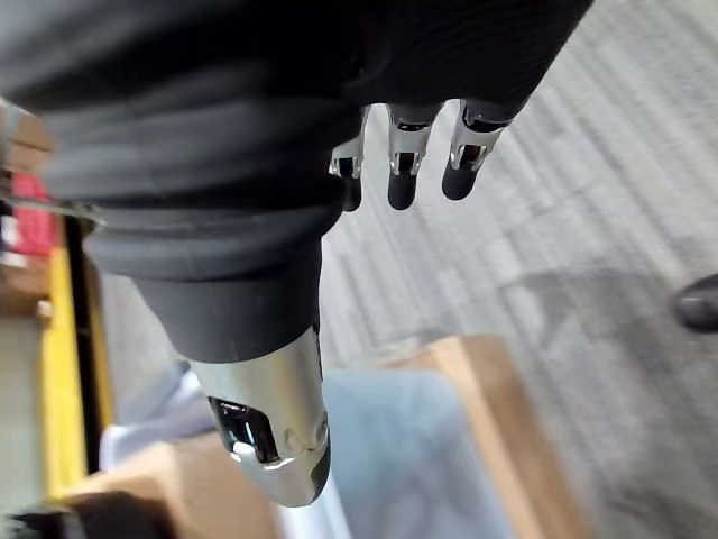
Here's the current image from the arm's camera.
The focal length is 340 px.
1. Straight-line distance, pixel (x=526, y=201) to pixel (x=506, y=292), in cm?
16.2 centimeters.
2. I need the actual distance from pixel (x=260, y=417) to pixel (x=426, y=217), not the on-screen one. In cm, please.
70.2 centimeters.
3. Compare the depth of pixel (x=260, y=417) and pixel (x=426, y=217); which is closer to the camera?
Pixel (x=260, y=417).
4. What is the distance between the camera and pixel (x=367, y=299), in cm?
82.5 centimeters.
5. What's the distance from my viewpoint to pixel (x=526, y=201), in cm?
59.7 centimeters.
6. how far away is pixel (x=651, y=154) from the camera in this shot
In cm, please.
48.9 centimeters.
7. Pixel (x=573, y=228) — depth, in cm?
54.6 centimeters.
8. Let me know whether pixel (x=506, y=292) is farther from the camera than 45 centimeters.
Yep.
